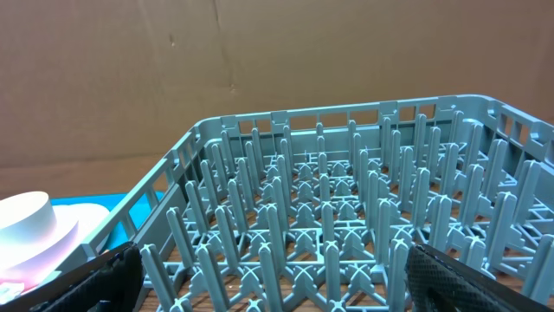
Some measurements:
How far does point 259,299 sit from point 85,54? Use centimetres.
59.7cm.

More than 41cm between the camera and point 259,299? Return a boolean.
False

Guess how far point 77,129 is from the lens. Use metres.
0.652m.

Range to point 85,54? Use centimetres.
57.7cm.

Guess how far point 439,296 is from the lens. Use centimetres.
7.9cm.

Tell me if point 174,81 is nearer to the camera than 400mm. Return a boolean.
False

